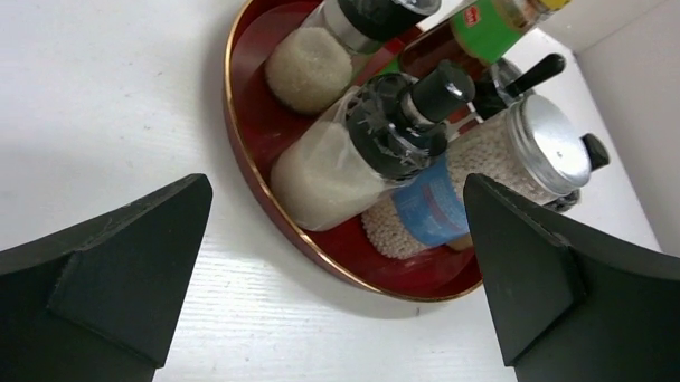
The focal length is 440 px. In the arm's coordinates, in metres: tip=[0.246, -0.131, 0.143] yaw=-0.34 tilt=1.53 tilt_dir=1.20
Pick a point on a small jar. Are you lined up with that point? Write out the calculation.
Small jar: at (528, 146)
Where the gripper would land if it went straight down: (192, 285)
Offset right in the picture ~ 0.111 m
Offset up in the picture ~ 0.054 m
Picture right, in the arm's axes = (cos(yaw), sin(yaw)) = (cos(-0.34), sin(-0.34)) = (0.943, -0.333)
Picture up, in the arm's axes = (-sin(yaw), cos(yaw)) = (0.333, 0.943)
Move = offset right * picture right + offset up * picture up = 0.111 * (0.943, -0.333) + 0.054 * (0.333, 0.943) = (0.123, 0.014) m
Target = tip + move = (0.246, -0.131) + (0.123, 0.014) = (0.369, -0.117) m
Length of the move = sqrt(0.123**2 + 0.014**2) = 0.124 m
Lined up (within 0.02 m)? 0.124 >= 0.02, so no
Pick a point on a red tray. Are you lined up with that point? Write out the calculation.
Red tray: at (262, 129)
Where the gripper would land if it went straight down: (192, 285)
Offset right in the picture ~ 0.024 m
Offset up in the picture ~ 0.115 m
Picture right, in the arm's axes = (cos(yaw), sin(yaw)) = (cos(-0.34), sin(-0.34)) = (0.943, -0.333)
Picture up, in the arm's axes = (-sin(yaw), cos(yaw)) = (0.333, 0.943)
Move = offset right * picture right + offset up * picture up = 0.024 * (0.943, -0.333) + 0.115 * (0.333, 0.943) = (0.061, 0.100) m
Target = tip + move = (0.246, -0.131) + (0.061, 0.100) = (0.307, -0.031) m
Length of the move = sqrt(0.061**2 + 0.100**2) = 0.117 m
Lined up (within 0.02 m)? 0.117 >= 0.02, so no
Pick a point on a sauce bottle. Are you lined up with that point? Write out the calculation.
Sauce bottle: at (488, 26)
Where the gripper would land if it went straight down: (192, 285)
Offset right in the picture ~ 0.093 m
Offset up in the picture ~ 0.132 m
Picture right, in the arm's axes = (cos(yaw), sin(yaw)) = (cos(-0.34), sin(-0.34)) = (0.943, -0.333)
Picture up, in the arm's axes = (-sin(yaw), cos(yaw)) = (0.333, 0.943)
Move = offset right * picture right + offset up * picture up = 0.093 * (0.943, -0.333) + 0.132 * (0.333, 0.943) = (0.132, 0.094) m
Target = tip + move = (0.246, -0.131) + (0.132, 0.094) = (0.378, -0.037) m
Length of the move = sqrt(0.132**2 + 0.094**2) = 0.162 m
Lined up (within 0.02 m)? 0.162 >= 0.02, so no
